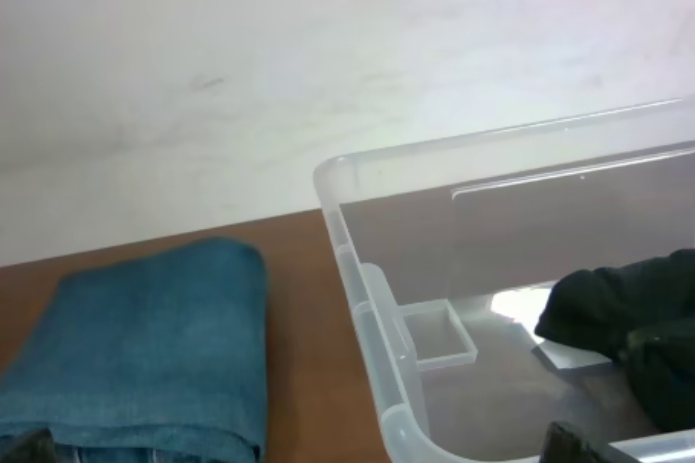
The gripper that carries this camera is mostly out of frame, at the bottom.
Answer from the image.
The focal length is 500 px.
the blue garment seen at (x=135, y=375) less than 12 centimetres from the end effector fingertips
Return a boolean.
False
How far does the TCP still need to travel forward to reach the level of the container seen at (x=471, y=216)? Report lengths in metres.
0.285 metres
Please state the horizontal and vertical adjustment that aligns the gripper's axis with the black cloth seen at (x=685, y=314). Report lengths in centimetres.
Right: 22.5 centimetres and down: 7.5 centimetres
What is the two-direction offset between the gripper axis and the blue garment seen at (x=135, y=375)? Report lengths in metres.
Left: 0.108 metres and down: 0.124 metres
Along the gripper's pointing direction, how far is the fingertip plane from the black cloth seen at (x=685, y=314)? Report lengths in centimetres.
18.1 centimetres
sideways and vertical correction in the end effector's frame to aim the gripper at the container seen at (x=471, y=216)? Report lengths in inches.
Right: 5.0 inches and down: 2.0 inches
